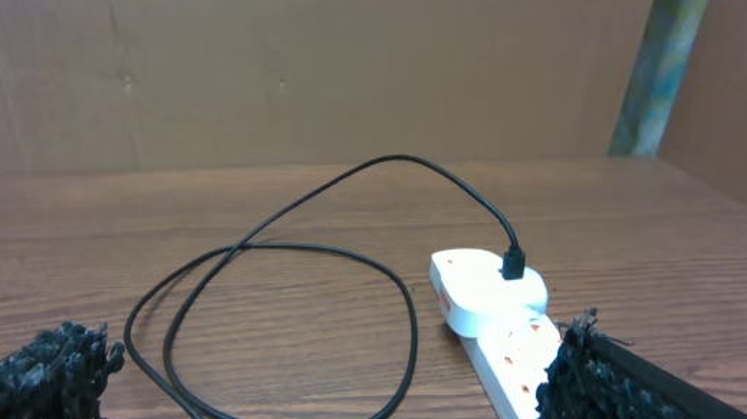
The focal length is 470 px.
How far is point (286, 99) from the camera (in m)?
0.603
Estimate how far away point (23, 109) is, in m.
0.575
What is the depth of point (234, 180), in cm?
59.4
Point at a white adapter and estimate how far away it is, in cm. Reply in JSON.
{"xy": [492, 306], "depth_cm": 30.6}
